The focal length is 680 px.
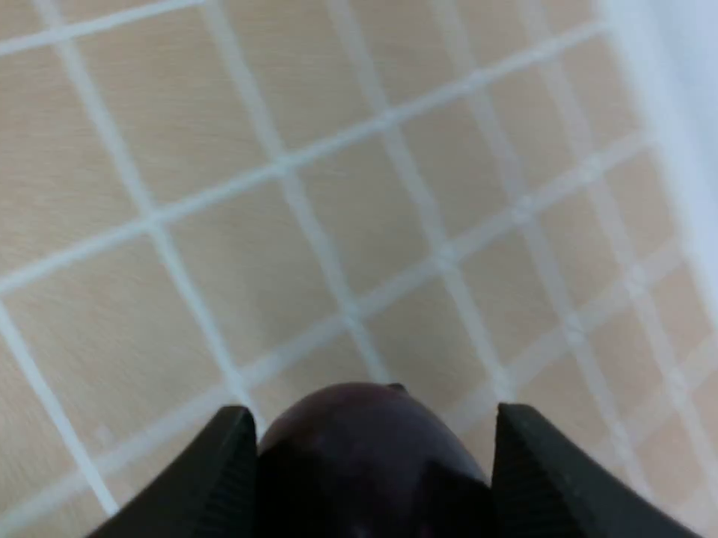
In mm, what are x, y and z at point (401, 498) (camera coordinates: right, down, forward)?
(6, 35, 103)

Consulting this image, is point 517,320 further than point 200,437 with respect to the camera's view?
Yes

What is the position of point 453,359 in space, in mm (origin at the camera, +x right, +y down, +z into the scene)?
(29, 28, 208)

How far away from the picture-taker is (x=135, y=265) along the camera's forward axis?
0.159m

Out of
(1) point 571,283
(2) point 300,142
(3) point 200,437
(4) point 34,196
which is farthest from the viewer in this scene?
(1) point 571,283

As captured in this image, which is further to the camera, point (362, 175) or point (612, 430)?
point (612, 430)

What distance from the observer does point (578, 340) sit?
0.783 ft

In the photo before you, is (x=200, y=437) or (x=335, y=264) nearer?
(x=200, y=437)

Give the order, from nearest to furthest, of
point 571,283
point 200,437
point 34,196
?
point 200,437
point 34,196
point 571,283

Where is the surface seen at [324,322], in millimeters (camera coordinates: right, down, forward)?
(-9, 15, 185)

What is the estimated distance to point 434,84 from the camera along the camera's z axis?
8.57 inches

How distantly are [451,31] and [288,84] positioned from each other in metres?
0.067

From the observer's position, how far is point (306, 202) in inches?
7.34

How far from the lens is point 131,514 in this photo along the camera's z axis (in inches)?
3.22

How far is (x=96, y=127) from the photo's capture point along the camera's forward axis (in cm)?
15.9

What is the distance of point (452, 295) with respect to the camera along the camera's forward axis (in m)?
0.211

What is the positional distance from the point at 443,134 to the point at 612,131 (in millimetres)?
84

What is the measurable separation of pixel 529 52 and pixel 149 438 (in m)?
0.182

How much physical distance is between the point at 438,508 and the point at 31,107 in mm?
122

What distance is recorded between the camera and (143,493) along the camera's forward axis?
0.087 meters

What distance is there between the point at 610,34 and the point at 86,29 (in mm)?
199

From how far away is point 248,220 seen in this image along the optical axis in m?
0.177

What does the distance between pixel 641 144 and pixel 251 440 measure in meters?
0.223
